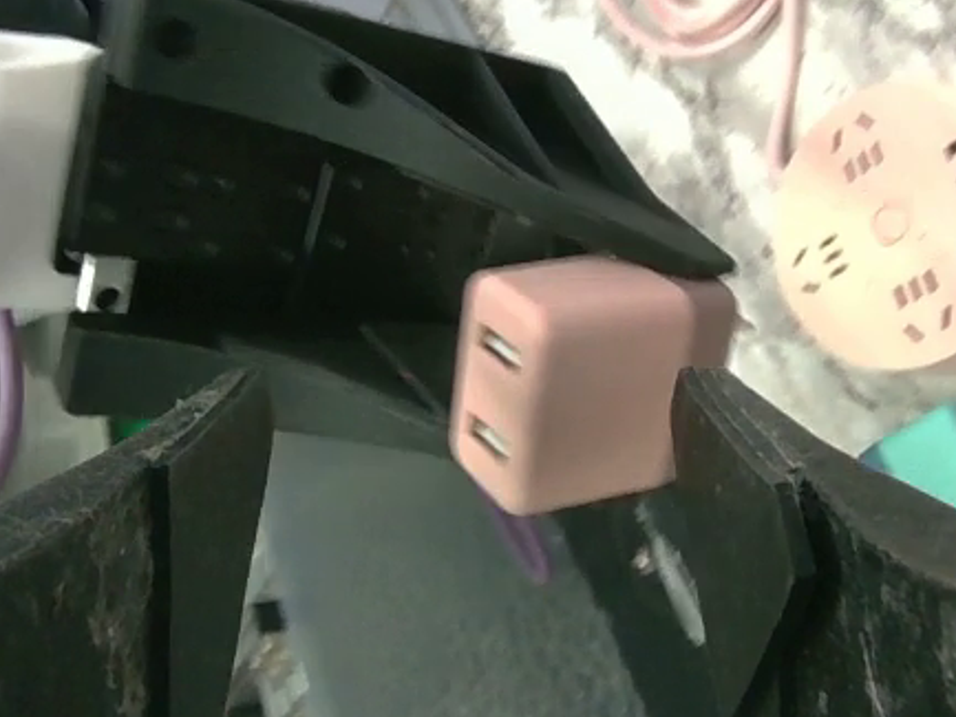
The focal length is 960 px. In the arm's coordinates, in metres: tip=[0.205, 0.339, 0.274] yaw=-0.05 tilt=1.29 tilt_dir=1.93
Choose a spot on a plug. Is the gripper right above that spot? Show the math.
Plug: at (586, 327)
Going straight down, the gripper lands at: (567, 388)
Gap right in the image: about 0.003 m
Gap up in the image: about 0.010 m
Image right, in the arm's axes = (cos(yaw), sin(yaw)) = (cos(-0.05), sin(-0.05)) = (0.999, -0.050)
Image up, in the arm's axes = (-sin(yaw), cos(yaw)) = (0.050, 0.999)
Move = gap right * image right + gap up * image up = 0.003 * (0.999, -0.050) + 0.010 * (0.050, 0.999) = (0.003, 0.010) m
New position = tip + move = (0.205, 0.339) + (0.003, 0.010) = (0.208, 0.349) m
Length of the move = sqrt(0.003^2 + 0.010^2) = 0.010 m
Lined up (within 0.02 m)? 0.010 < 0.02, so yes
